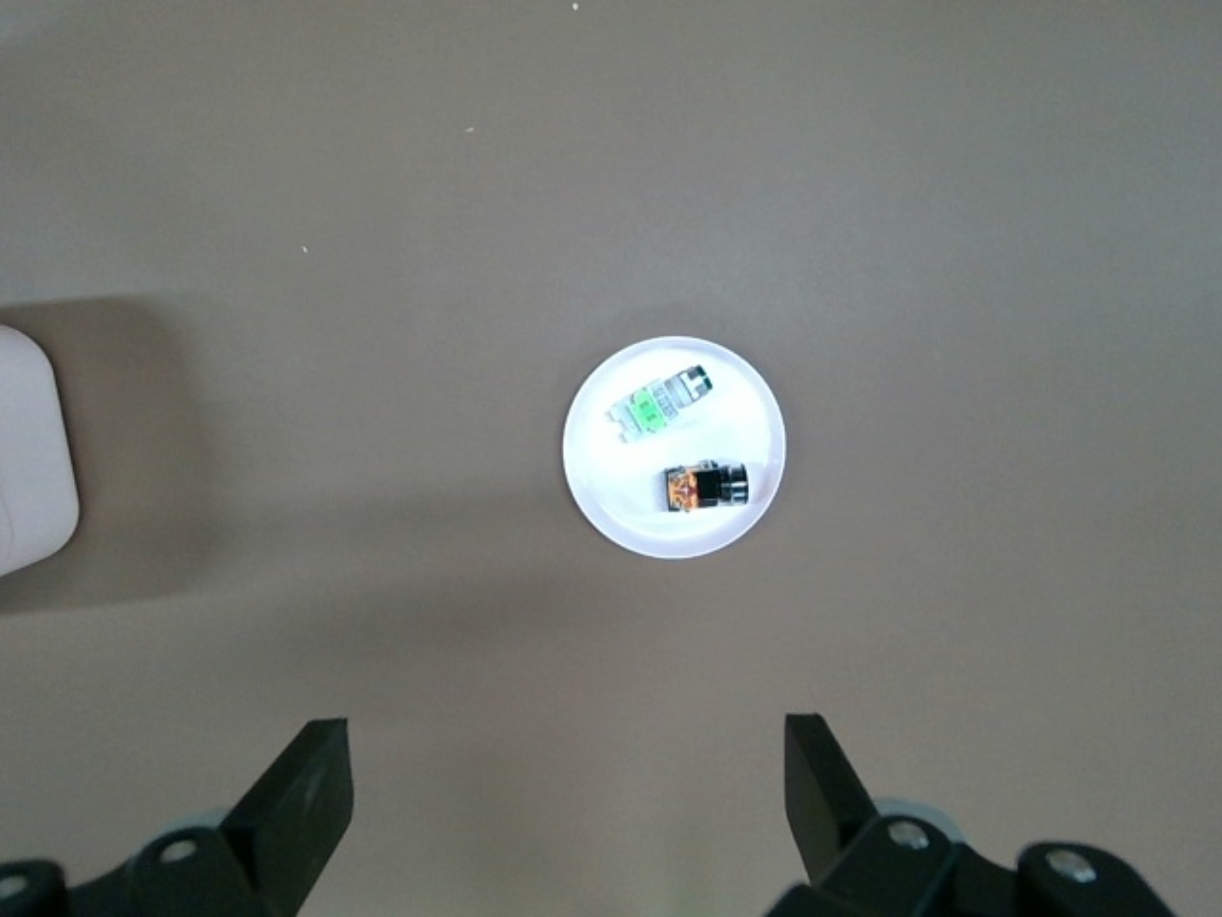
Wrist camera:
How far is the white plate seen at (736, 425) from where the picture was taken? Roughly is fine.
62 cm, roughly.

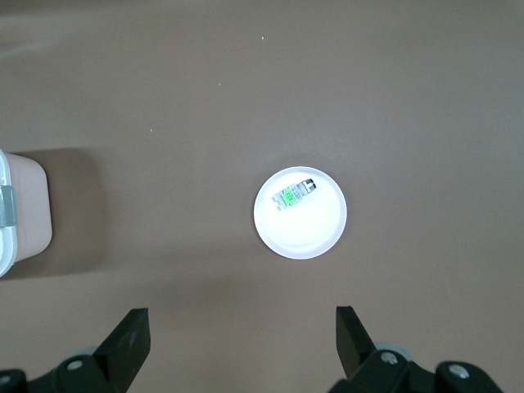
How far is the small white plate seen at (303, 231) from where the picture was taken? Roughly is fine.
64 cm, roughly.

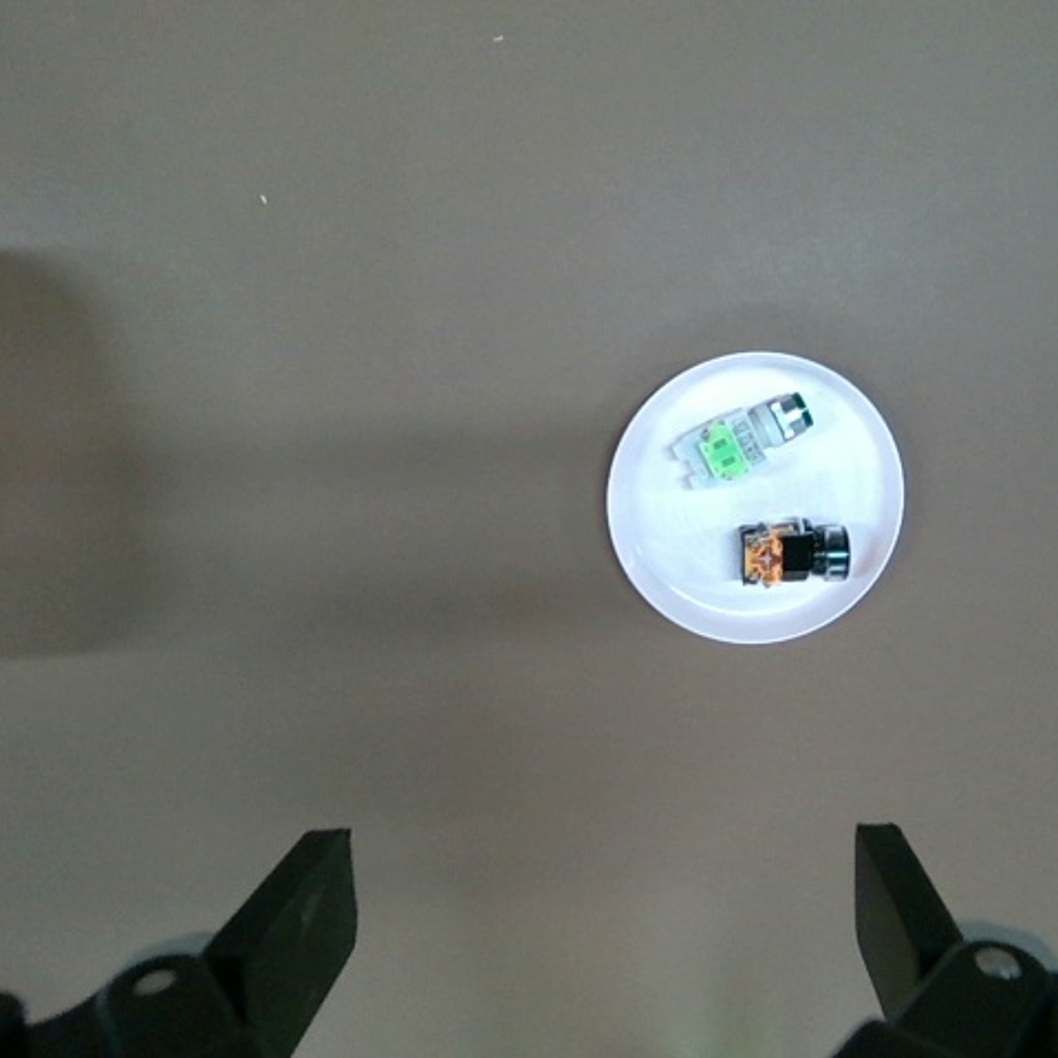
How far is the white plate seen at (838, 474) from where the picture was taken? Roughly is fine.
54 cm, roughly.

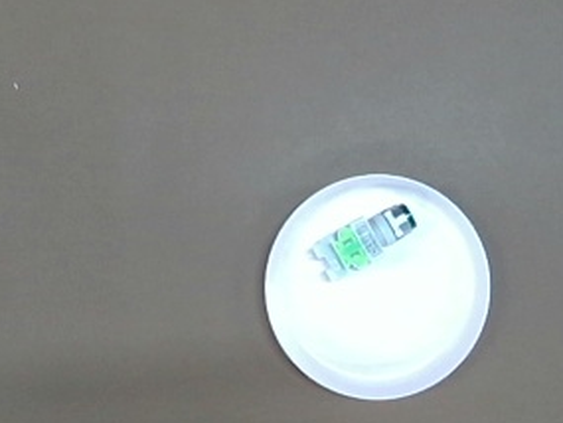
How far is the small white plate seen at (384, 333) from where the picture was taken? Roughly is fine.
64 cm, roughly.

